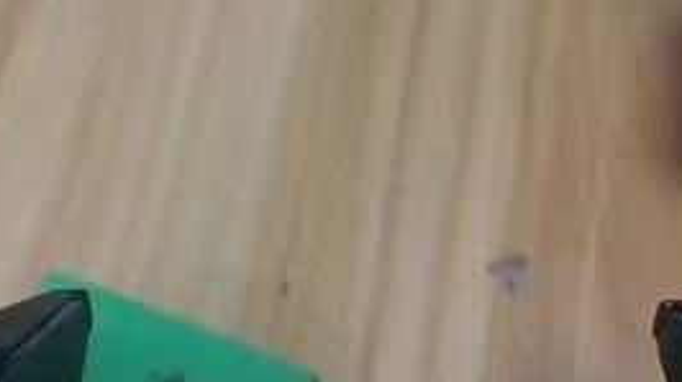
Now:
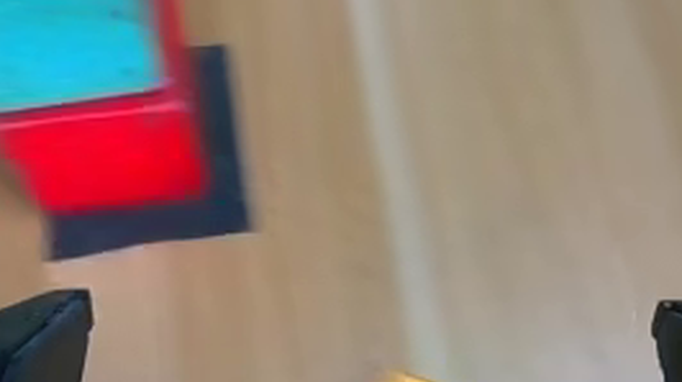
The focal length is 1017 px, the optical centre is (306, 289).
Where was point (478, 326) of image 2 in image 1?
out of view
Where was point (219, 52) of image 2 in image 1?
out of view
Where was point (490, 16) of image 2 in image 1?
out of view
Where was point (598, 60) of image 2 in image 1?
out of view
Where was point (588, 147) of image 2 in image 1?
out of view
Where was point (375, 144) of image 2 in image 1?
out of view
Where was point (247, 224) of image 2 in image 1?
out of view
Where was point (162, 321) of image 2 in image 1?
out of view
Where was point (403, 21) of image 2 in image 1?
out of view
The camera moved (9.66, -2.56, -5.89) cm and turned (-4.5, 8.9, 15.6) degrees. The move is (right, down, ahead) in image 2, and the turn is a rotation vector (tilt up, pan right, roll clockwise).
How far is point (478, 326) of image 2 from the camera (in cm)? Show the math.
In image 1: out of view, so can't triangulate
Depth ≈ 21.9 cm
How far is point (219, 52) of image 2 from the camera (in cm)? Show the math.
In image 1: out of view, so can't triangulate
Depth ≈ 25.3 cm
